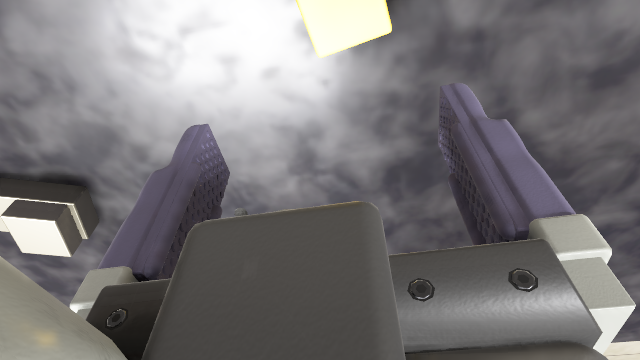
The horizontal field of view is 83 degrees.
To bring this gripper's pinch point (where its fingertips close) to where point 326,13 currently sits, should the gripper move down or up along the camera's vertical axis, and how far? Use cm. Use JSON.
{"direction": "up", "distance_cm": 8.0}

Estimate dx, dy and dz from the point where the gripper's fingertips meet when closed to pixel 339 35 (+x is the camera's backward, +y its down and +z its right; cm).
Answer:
(-7.0, -7.0, 1.0)

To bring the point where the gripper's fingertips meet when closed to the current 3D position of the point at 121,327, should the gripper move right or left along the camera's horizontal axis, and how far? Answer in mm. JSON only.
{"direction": "left", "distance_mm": 42}

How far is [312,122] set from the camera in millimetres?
300

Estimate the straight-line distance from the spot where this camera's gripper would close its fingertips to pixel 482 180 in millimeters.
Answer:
74

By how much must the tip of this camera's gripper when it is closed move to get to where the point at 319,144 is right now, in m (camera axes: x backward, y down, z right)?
(-0.157, -0.010, -0.003)

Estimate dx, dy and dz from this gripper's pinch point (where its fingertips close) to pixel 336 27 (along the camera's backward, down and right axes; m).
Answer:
(-0.067, -0.073, 0.008)

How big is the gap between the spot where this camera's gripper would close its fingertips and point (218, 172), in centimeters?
4.9

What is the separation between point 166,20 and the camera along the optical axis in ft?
0.816

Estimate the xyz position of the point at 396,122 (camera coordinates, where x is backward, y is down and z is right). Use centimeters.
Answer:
(-29.9, -4.7, 6.3)

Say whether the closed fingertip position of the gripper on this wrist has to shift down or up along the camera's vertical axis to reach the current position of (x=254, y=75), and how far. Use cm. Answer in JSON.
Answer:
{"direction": "up", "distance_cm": 5.8}

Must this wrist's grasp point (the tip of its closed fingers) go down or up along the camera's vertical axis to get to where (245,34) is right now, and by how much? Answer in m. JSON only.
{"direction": "up", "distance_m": 0.081}

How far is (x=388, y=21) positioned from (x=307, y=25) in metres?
0.049

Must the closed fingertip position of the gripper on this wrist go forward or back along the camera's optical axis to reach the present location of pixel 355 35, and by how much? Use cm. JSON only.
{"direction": "forward", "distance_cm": 7.0}

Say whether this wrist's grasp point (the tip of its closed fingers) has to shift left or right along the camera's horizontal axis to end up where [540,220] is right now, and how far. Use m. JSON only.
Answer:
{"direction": "right", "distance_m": 0.048}

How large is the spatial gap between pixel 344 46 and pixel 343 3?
0.083ft

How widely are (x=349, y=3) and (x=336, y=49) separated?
2.8 cm

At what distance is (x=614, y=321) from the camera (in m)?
0.071

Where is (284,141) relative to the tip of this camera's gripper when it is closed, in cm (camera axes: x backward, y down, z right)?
(-15.5, -1.3, -3.3)

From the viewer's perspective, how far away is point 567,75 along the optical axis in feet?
0.892
